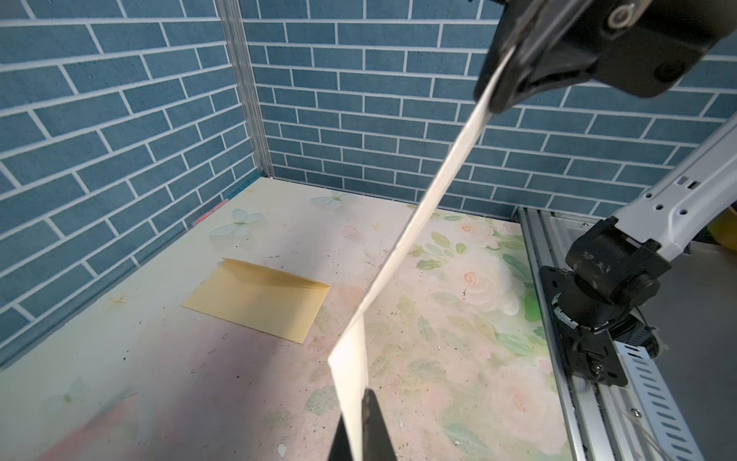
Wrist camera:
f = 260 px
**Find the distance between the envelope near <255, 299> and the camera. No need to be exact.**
I'd estimate 0.44 m.

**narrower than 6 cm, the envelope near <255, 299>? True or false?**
false

